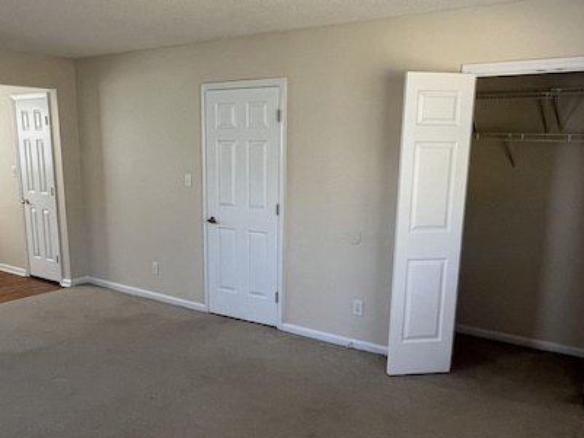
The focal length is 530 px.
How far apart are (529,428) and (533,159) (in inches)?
83.1

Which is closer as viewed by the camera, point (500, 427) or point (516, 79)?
point (500, 427)

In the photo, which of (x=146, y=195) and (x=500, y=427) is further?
(x=146, y=195)

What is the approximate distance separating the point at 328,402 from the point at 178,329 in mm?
1766

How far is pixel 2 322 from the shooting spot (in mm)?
4590

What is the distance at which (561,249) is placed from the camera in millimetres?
4162

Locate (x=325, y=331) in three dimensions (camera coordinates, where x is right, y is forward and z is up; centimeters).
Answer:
(27, 436, -93)

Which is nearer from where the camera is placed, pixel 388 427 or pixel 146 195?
pixel 388 427

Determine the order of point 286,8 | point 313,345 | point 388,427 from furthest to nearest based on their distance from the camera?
point 313,345 > point 286,8 > point 388,427

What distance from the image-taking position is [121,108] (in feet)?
17.6

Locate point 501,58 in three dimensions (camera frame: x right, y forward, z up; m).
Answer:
(1.32, 3.56, 1.01)

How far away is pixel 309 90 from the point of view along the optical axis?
4.22 metres

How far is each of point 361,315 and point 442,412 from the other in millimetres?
1139

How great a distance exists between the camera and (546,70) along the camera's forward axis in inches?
136

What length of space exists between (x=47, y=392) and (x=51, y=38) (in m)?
2.92

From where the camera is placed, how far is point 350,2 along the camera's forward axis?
345 cm

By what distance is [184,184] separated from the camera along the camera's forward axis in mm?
5044

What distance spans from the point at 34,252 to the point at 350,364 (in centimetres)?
428

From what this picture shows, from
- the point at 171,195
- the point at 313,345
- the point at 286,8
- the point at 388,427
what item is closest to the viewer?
the point at 388,427

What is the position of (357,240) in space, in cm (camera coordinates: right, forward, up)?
(50, 413, -17)

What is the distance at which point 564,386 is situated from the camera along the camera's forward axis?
3.58 m

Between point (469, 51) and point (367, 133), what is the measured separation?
0.84 m

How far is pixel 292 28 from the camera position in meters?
4.19
